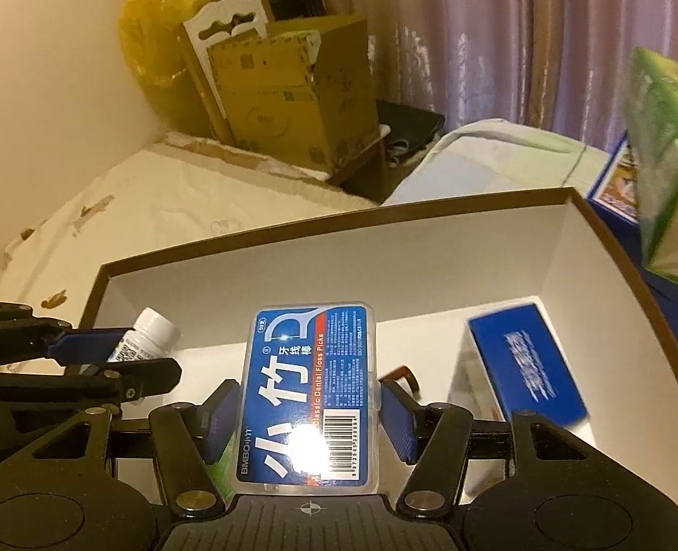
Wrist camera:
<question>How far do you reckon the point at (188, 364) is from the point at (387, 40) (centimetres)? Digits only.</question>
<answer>154.7</answer>
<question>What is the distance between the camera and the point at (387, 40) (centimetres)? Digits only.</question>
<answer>139.7</answer>
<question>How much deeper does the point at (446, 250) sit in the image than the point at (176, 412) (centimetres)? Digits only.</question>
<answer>17.5</answer>
